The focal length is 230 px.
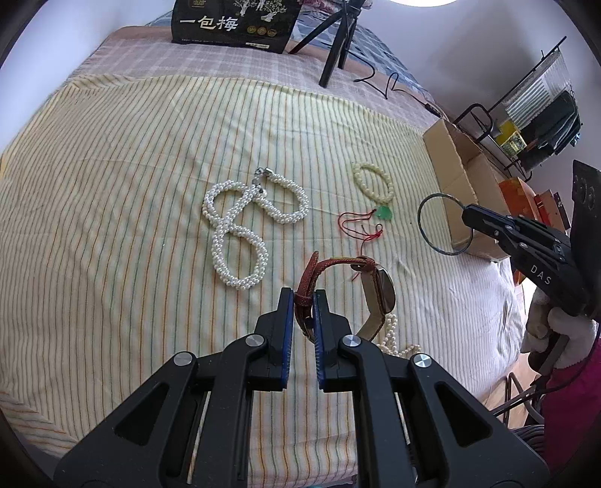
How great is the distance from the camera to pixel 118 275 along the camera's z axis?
5.33 inches

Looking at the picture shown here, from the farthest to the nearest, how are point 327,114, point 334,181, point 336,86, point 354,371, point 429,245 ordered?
1. point 336,86
2. point 327,114
3. point 429,245
4. point 334,181
5. point 354,371

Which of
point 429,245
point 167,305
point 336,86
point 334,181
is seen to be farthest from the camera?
point 336,86

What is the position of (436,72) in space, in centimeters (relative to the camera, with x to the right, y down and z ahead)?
(111.9, -136.5, 130.4)

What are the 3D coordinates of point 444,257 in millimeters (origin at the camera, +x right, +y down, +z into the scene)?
(198, 28, 276)

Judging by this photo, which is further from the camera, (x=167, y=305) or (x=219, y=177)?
(x=219, y=177)

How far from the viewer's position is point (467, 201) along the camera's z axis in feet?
0.887

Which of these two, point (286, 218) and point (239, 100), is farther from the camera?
point (239, 100)

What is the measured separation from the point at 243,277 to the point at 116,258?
109mm

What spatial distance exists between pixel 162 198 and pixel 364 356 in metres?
0.189

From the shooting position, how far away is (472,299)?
271mm

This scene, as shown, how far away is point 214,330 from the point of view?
15.2 centimetres

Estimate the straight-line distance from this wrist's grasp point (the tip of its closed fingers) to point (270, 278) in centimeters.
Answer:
5.9

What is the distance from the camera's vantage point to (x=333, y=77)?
1.220 feet

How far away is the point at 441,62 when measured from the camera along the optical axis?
120.3 centimetres

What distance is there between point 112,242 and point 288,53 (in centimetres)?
46.2

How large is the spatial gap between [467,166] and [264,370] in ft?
1.906

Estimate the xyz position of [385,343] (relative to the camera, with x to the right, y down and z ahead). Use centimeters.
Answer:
(8.2, 10.4, 19.8)

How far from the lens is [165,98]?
209 mm

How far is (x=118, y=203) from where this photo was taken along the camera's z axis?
15.3cm

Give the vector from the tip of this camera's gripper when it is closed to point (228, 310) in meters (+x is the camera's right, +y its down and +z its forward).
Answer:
(-0.054, 0.020, 0.032)

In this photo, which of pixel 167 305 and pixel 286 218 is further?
pixel 286 218

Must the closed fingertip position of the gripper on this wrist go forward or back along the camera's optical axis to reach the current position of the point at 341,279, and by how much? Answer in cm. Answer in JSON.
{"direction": "forward", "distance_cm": 7.5}

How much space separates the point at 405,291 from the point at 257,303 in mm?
157

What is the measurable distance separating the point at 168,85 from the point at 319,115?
0.704ft

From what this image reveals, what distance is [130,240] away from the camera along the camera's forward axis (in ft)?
0.488

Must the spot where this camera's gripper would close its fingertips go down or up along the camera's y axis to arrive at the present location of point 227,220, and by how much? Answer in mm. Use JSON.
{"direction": "up", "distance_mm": 48}
